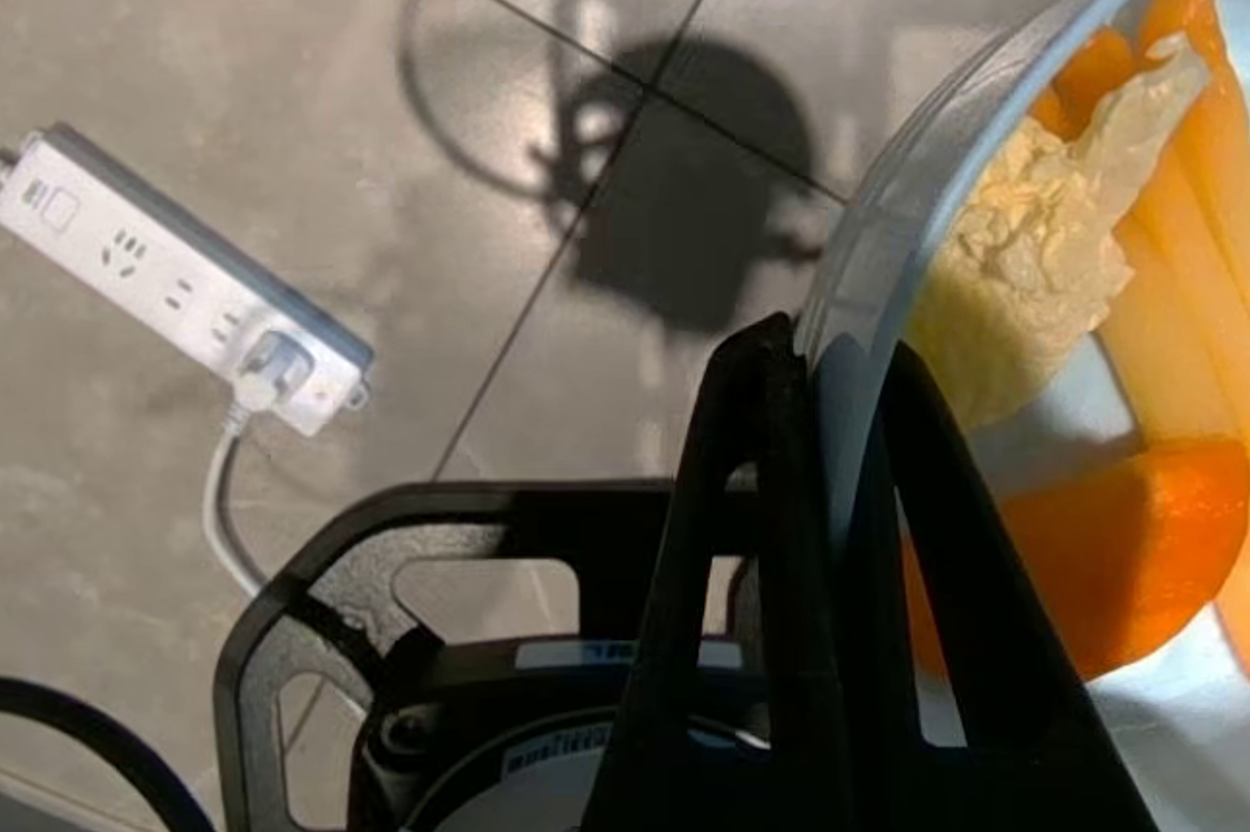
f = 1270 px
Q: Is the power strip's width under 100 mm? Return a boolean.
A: true
